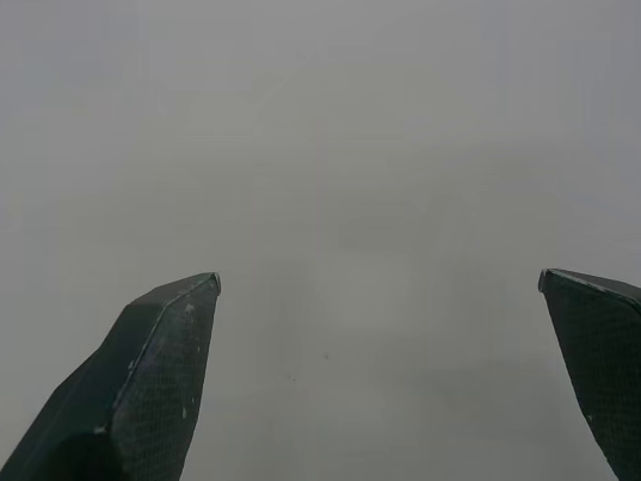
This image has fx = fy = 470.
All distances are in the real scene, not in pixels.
* **est. distance the spot at pixel (x=189, y=370) to the spot at pixel (x=146, y=374):** 1.8 cm
* **deeper of the spot at pixel (x=180, y=328) and the spot at pixel (x=214, y=276):** the spot at pixel (x=214, y=276)
* **the spot at pixel (x=146, y=374) distance from lens:** 6.4 cm
* **the spot at pixel (x=189, y=370) range from camera:** 8.1 cm
* **the spot at pixel (x=94, y=363) to the spot at pixel (x=620, y=461) straight line:** 8.2 cm
* **depth to the spot at pixel (x=94, y=363):** 6.3 cm
